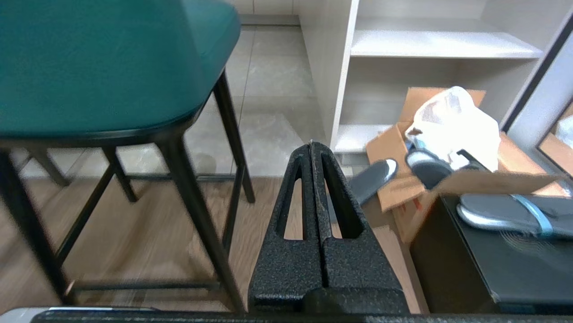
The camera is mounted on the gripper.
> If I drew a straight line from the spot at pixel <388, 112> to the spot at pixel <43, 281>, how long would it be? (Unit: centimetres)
131.6 centimetres
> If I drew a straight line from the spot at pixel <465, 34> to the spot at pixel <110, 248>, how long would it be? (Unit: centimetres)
131.0 centimetres
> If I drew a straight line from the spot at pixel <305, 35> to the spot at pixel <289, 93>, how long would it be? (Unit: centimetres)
50.3 centimetres
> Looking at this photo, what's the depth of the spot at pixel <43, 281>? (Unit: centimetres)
77.8 centimetres
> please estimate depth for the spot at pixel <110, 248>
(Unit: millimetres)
857 millimetres
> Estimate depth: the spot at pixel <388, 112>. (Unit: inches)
49.2 inches
